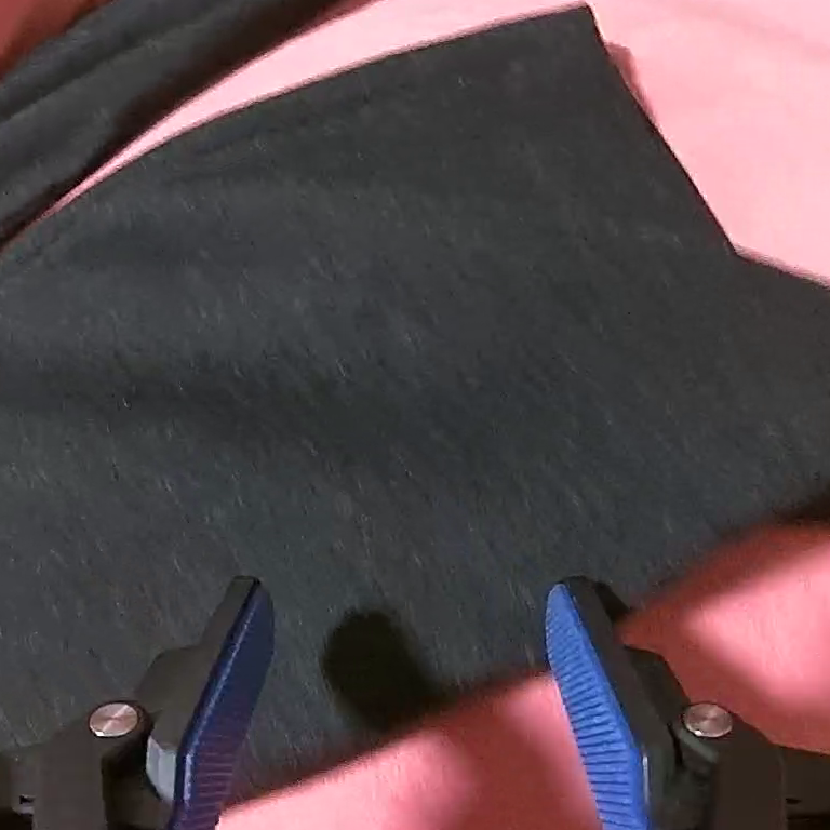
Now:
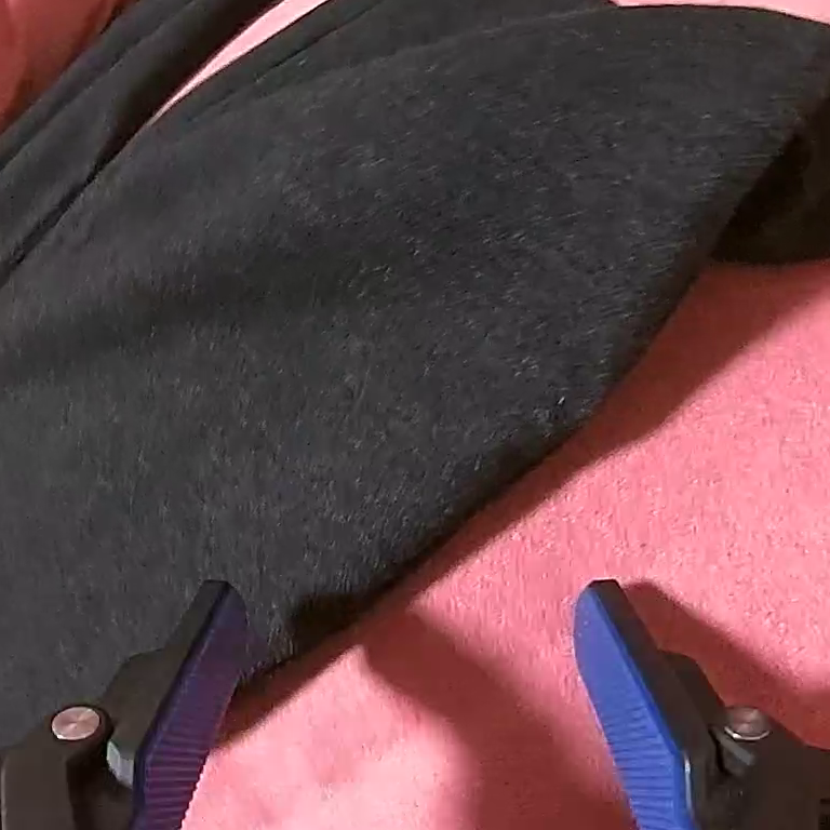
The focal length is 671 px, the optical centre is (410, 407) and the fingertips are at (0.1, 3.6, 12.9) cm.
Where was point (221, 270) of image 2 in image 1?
[217, 385]
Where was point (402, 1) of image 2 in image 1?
[456, 94]
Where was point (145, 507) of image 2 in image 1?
[98, 593]
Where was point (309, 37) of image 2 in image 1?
[344, 100]
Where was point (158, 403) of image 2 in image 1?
[122, 486]
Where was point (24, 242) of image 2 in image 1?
out of view
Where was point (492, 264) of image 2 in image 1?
[508, 481]
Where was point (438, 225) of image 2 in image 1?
[462, 425]
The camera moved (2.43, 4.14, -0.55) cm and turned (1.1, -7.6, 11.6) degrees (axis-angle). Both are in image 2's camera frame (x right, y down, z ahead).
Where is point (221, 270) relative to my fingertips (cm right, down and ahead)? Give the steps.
Match in image 1: (217, 385)
Lens distortion: small
Corrected for the turn = (217, 385) rotated by (-1.1, 7.6, -11.6) degrees = (311, 428)
Disparity in y = 428 - 270 = 158 px
Pixels from centre = 428 - 407 = 21 px
Depth = (focal length * move down - pixels from centre * move ahead) / disparity = (671 * 4.14 - 21 * (-0.55)) / 158 = (2777.94 - (-11.55)) / 158 = 2789.49 / 158 = 17.7 cm
Right of the camera: about -5.2 cm
Down from the camera: about -3.8 cm
Offset = (right, down, depth) - fingertips = (-5.2, -3.8, 17.7) - (0.1, 3.6, 12.9) = (-5.3, -7.4, 4.8) cm
Between the fingers? no
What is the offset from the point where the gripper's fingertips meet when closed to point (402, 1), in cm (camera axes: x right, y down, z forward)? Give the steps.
Match in image 1: (456, 94)
Lens distortion: too large to triangulate
Depth: about 21.1 cm
Right of the camera: about -0.3 cm
Down from the camera: about -14.8 cm
Offset = (right, down, depth) - fingertips = (-0.3, -14.8, 21.1) - (0.1, 3.6, 12.9) = (-0.4, -18.4, 8.2) cm
Between the fingers? no
